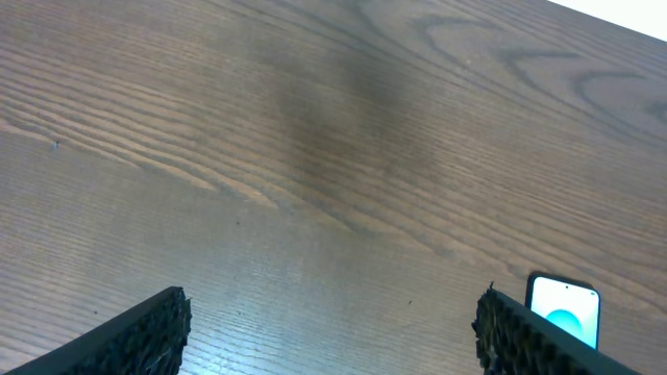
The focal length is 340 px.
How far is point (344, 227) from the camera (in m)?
0.337
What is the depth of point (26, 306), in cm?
28.9
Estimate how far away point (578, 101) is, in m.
0.404
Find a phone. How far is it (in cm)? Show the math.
Position in the image: (561, 298)
Opposite edges: (529, 278), (600, 321)
Apparent size = √((600 - 529)² + (321 - 278)²) = 83 px
Actual size ≈ 8.1 cm
Depth = focal length · actual size / apparent size = 340 · 8.1 / 83 = 33.2 cm
